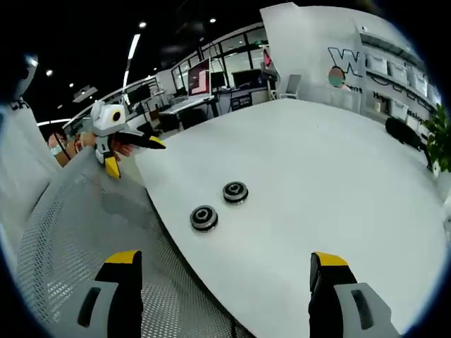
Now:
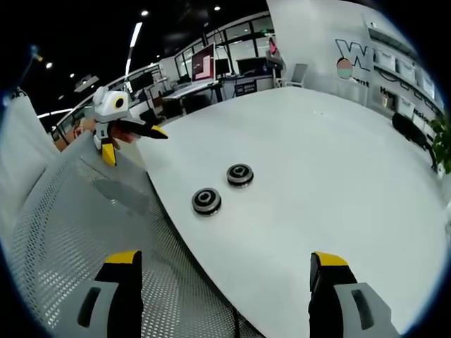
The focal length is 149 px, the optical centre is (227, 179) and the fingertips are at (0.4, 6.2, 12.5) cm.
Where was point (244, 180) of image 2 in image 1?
[239, 197]
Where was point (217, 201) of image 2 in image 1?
[214, 218]
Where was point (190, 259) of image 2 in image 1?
[190, 273]
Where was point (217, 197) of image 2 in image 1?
[214, 214]
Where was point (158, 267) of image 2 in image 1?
[159, 281]
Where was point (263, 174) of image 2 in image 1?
[258, 189]
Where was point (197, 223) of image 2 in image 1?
[196, 239]
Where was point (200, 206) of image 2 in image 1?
[198, 223]
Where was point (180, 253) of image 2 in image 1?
[179, 268]
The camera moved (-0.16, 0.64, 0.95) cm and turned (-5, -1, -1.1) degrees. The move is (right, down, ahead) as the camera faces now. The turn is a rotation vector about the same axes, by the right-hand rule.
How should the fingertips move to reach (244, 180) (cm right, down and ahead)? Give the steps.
In image 1: (239, 197)
Lens distortion: small
Corrected for the turn = (239, 197) rotated by (5, 1, 1.1) degrees = (241, 184)
Shift in y = 184 − 180 = 4 px, too small to triangulate
Depth ≈ 22.9 cm
Right of the camera = (x − centre x) × depth ÷ focal length = (244 − 227) × 22.9 ÷ 149 = 2.6 cm
Down from the camera = (y − centre y) × depth ÷ focal length = (180 − 179) × 22.9 ÷ 149 = 0.2 cm
Offset = (right, down, depth) − fingertips = (2.6, 0.2, 22.9) − (0.4, 6.2, 12.5) = (2.2, -6.0, 10.4) cm
Between the fingers? no
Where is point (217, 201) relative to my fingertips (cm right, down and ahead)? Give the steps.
In image 1: (214, 218)
Lens distortion: small
Corrected for the turn = (214, 218) rotated by (5, 1, 1.1) degrees = (216, 204)
Shift in y = 204 − 201 = 3 px, too small to triangulate
Depth ≈ 20.6 cm
Right of the camera = (x − centre x) × depth ÷ focal length = (217 − 227) × 20.6 ÷ 149 = -1.4 cm
Down from the camera = (y − centre y) × depth ÷ focal length = (201 − 179) × 20.6 ÷ 149 = 3.0 cm
Offset = (right, down, depth) − fingertips = (-1.4, 3.0, 20.6) − (0.4, 6.2, 12.5) = (-1.8, -3.2, 8.1) cm
Between the fingers? no
